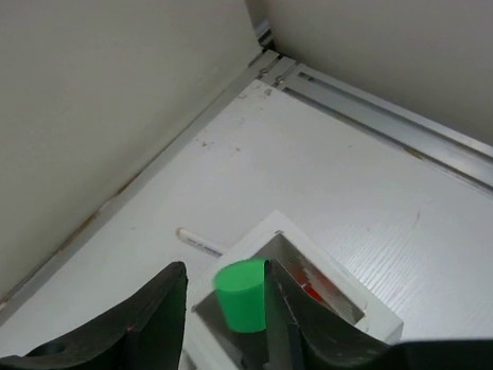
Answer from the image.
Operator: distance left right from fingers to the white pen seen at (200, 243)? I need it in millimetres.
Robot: Left 34 millimetres.
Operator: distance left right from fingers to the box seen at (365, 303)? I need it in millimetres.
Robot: Right 76 millimetres.
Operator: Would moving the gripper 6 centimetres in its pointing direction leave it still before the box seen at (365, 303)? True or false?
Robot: False.
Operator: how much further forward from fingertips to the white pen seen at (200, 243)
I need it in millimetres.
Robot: Around 178 millimetres.
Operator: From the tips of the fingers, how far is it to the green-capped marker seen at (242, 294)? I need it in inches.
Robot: Around 0.5 inches.
